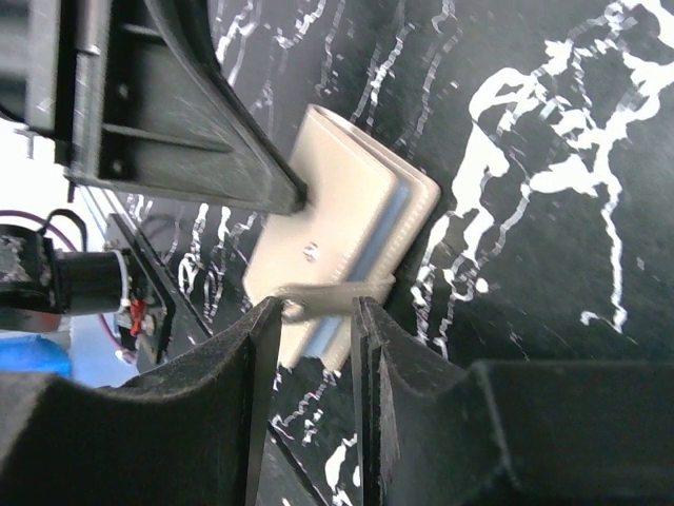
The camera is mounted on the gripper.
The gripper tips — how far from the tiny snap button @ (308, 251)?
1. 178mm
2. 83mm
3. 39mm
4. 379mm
3

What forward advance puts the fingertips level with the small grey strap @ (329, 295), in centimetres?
0.5cm.

